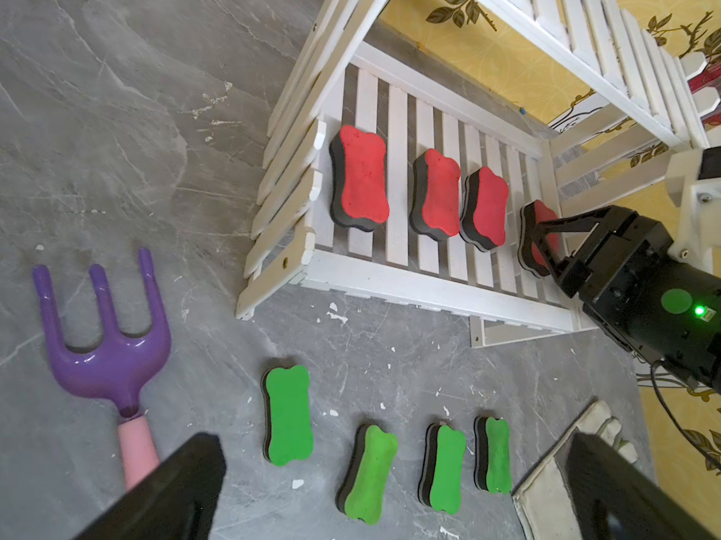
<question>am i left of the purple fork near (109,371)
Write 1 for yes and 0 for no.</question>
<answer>0</answer>
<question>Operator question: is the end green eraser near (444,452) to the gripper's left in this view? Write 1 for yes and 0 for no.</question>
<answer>0</answer>
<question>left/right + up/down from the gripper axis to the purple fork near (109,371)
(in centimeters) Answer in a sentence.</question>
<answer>To line the gripper up with the purple fork near (109,371) in its own frame, it should move 20.3 centimeters left and 10.8 centimeters down.</answer>
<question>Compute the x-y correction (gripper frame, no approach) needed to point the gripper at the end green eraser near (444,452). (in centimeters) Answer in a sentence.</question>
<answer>To center the end green eraser near (444,452) on the tool axis, the gripper moves 5.6 centimeters right and 26.2 centimeters down.</answer>
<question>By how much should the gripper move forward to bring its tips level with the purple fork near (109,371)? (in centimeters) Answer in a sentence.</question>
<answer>Counting only the direction the gripper points, the purple fork near (109,371) is ahead of the jaw tips by 13.7 centimeters.</answer>
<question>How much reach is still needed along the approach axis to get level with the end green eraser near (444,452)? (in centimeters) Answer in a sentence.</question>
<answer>For the fingertips to be even with the end green eraser near (444,452), the arm must advance 18.7 centimeters.</answer>
